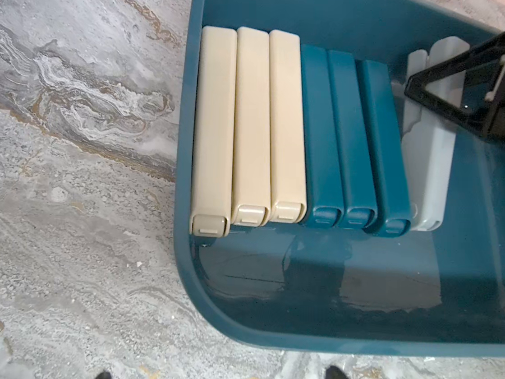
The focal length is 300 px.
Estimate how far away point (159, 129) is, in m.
0.23
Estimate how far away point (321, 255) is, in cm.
24.4
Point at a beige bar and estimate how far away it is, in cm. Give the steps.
Position in the image: (216, 75)
Edges: (209, 236), (218, 27)
Apparent size = √((218 - 209)² + (236 - 27)²) = 209 px
Actual size ≈ 13.9 cm
Depth = focal length × actual size / apparent size = 300 × 13.9 / 209 = 20.0 cm
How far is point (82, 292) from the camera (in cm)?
19.5
